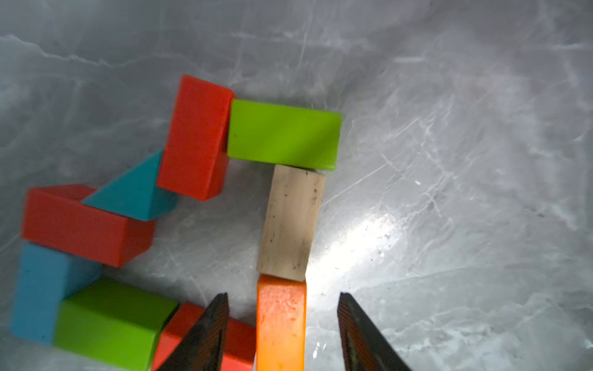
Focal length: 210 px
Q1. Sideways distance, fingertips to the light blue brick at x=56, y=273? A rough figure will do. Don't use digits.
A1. Fourteen centimetres to the left.

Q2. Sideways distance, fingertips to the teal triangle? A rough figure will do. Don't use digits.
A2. Nine centimetres to the left.

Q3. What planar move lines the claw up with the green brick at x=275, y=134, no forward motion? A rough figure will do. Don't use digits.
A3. One centimetre to the left; six centimetres up.

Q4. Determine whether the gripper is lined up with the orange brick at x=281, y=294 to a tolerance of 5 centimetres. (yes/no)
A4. Yes.

